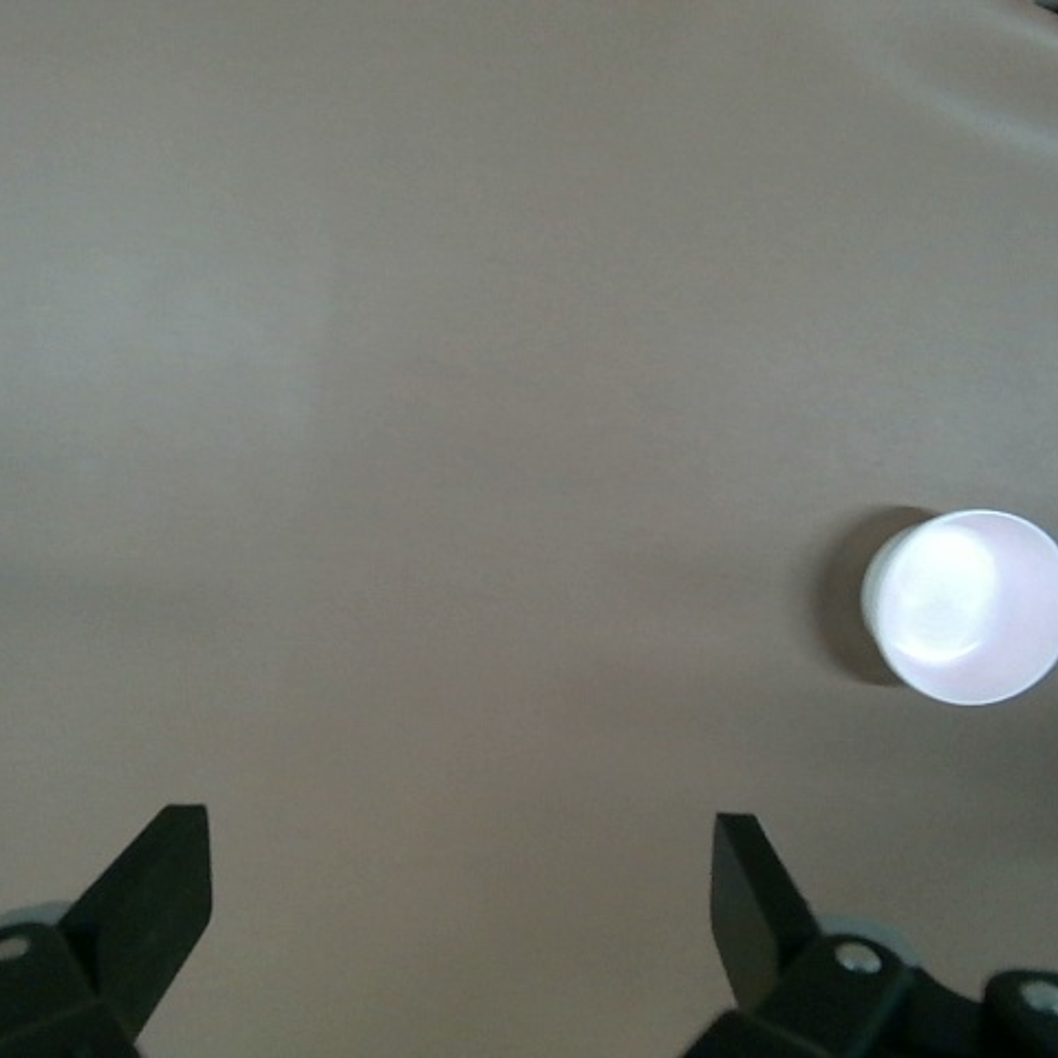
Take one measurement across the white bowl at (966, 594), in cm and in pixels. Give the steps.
Real size ≈ 11.9 cm
Opposite edges: (931, 521), (1017, 693)
Size in the image = √((1017 - 931)² + (693 - 521)²) = 192 px
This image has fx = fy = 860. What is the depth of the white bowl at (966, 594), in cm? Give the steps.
Distance from the camera = focal length · real size / size in the image = 860 · 11.9 / 192 = 53.3 cm
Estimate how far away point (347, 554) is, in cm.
54.9
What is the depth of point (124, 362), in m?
0.533
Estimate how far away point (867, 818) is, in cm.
57.4
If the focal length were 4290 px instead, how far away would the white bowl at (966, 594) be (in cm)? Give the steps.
Distance from the camera = focal length · real size / size in the image = 4290 · 11.9 / 192 = 265.9 cm
